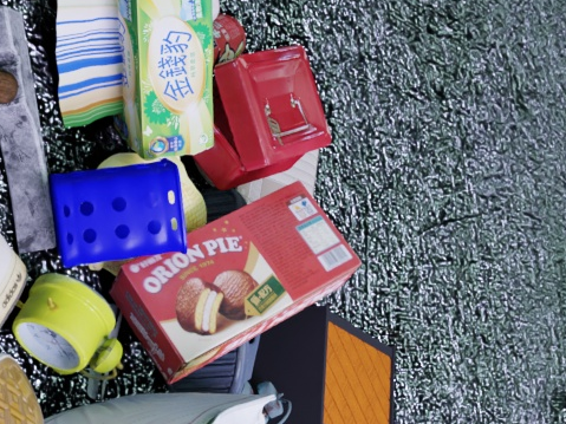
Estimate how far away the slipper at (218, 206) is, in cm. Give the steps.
Edge pixels: (238, 192), (206, 393)
Physical size parallel to the image plane ≈ 21.9 cm
Size in the image = √((238 − 206)² + (393 − 192)²) = 204 px
Focal length ≈ 1080 px
Distance = focal length × physical size / size in the image = 1080 × 21.9 / 204 = 115.9 cm
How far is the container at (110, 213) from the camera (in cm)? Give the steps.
Edge pixels: (55, 222), (183, 204)
Physical size parallel to the image plane ≈ 11.9 cm
Size in the image = √((183 − 55)² + (222 − 204)²) = 129 px
Distance = focal length × physical size / size in the image = 1080 × 11.9 / 129 = 99.6 cm
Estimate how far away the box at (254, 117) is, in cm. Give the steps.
Edge pixels: (193, 158), (325, 116)
Physical size parallel to the image plane ≈ 15.5 cm
Size in the image = √((325 − 193)² + (158 − 116)²) = 139 px
Distance = focal length × physical size / size in the image = 1080 × 15.5 / 139 = 120.4 cm
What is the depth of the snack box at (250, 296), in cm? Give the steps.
Edge pixels: (133, 332), (330, 220)
Physical size parallel to the image plane ≈ 22.6 cm
Size in the image = √((330 − 133)² + (332 − 220)²) = 227 px
Distance = focal length × physical size / size in the image = 1080 × 22.6 / 227 = 107.5 cm
